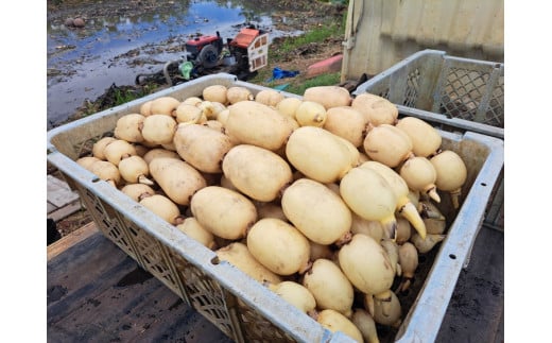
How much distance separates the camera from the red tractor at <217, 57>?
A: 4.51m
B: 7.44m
A
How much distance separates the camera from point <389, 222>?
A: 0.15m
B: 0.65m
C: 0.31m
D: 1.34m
D
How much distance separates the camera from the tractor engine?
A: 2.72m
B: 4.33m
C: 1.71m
B
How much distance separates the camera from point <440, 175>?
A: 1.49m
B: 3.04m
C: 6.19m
A
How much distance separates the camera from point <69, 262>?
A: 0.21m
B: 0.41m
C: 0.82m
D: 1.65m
D
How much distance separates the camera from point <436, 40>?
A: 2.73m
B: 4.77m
A
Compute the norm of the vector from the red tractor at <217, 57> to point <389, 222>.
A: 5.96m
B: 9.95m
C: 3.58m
C
